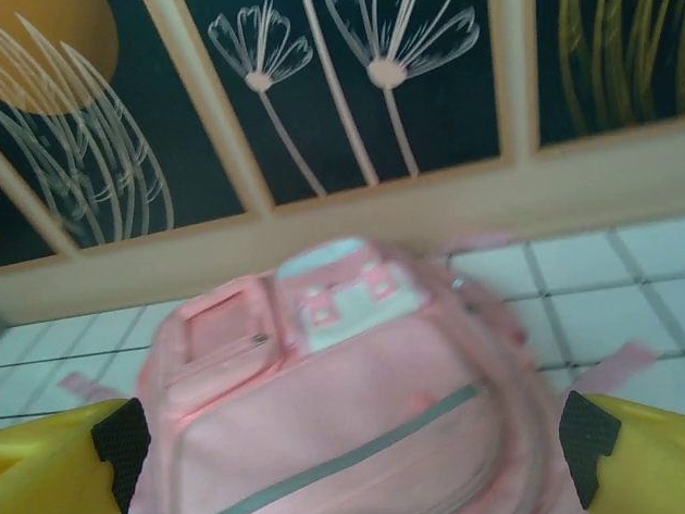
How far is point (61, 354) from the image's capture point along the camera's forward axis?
0.68 m

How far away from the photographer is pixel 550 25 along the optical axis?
44.4 centimetres

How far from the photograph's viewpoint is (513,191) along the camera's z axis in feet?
1.82

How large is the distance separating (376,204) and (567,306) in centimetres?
26.5

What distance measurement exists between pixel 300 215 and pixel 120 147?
25.7 centimetres

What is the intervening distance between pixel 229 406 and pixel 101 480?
0.27m

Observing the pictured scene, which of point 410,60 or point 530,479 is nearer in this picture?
point 530,479

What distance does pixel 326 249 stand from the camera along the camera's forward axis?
19.01 inches

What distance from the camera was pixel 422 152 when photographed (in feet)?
1.77

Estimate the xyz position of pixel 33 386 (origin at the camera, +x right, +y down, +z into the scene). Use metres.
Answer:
(-0.460, 0.192, 0.630)

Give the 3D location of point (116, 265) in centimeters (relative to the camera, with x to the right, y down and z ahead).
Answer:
(-37.0, 1.4, 70.2)

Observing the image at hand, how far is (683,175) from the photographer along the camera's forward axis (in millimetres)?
523

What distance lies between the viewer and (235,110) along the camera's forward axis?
1.735 ft

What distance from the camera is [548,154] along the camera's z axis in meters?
0.52

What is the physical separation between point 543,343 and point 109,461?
43.7cm

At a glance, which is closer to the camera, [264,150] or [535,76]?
[535,76]

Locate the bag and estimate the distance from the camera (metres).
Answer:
[355, 409], 0.298 metres

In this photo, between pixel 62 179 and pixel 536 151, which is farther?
pixel 62 179
